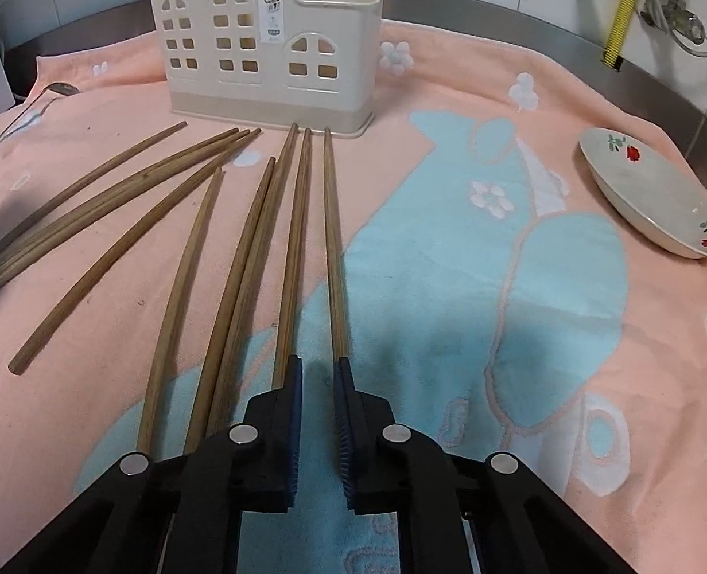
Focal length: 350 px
**Please tell me the depth of the surface at (563, 323) as seen from the camera. Tell me briefly.**
About 16.3 cm.

**Can you tell how far the surface at (410, 403) is from the camera? Tell me briefly.**
The camera is 13.5 cm from the surface at (410, 403).

**Give me the depth of the surface at (366, 570). Tell me briefly.**
Close to 9.4 cm.

**What distance is there between the surface at (366, 570) and the surface at (563, 323)? Tell me briefly.**
Just about 14.8 cm.

**So how far away from us is the surface at (594, 271) in this picture? Tell me briefly.**
The camera is 19.1 cm from the surface at (594, 271).

**How far is it from the surface at (410, 403) over to the surface at (585, 457)? Tell me briefly.**
They're about 8.9 cm apart.

